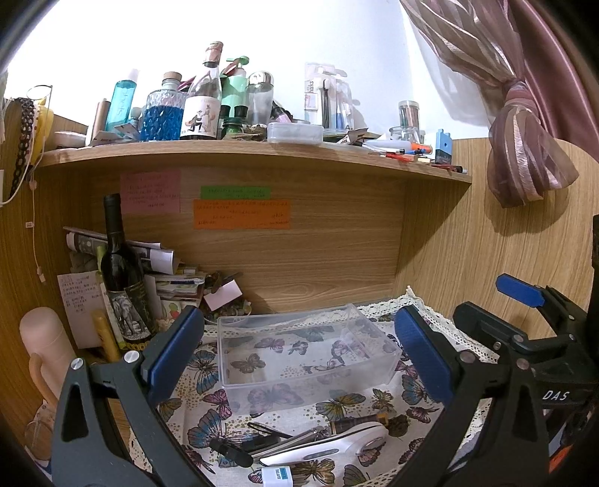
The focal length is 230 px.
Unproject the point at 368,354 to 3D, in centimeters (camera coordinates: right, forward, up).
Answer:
(12.7, 37.5, -20.7)

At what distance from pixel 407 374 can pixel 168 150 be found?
1.592ft

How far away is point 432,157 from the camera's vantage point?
40.5 centimetres

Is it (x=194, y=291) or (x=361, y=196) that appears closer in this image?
(x=194, y=291)

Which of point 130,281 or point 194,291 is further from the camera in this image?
point 194,291

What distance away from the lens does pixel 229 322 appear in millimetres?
368

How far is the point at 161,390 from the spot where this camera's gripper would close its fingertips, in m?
0.089

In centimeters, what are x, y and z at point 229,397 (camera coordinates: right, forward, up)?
(-8.6, 22.4, -18.9)

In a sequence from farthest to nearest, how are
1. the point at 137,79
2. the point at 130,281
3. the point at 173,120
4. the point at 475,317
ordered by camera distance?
the point at 137,79 > the point at 130,281 > the point at 173,120 > the point at 475,317

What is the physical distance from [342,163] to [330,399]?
0.339m

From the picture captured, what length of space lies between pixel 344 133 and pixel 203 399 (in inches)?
17.08

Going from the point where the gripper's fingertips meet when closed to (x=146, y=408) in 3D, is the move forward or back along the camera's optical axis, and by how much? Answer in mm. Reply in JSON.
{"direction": "back", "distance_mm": 89}

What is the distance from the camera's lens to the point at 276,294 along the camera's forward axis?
0.531 meters

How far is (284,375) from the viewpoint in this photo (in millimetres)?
328

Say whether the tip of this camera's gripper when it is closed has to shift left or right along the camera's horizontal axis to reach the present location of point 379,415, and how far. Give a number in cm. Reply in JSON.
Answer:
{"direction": "right", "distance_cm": 10.7}

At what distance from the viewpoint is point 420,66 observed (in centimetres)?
46.3

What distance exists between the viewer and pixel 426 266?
0.500 m

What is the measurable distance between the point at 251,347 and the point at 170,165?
1.190 ft

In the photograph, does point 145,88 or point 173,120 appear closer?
point 173,120

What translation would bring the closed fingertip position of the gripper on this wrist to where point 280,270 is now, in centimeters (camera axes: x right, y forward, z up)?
(-4.3, 39.1, -3.0)

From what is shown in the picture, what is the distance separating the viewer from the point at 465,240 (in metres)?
0.385

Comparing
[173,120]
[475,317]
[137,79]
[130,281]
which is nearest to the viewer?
[475,317]

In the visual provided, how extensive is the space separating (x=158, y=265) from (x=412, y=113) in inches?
24.55

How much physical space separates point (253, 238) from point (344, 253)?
0.223 m

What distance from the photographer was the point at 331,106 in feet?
1.384

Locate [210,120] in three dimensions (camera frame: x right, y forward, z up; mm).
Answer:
(-113, 248, 154)

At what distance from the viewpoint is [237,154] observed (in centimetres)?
25.0
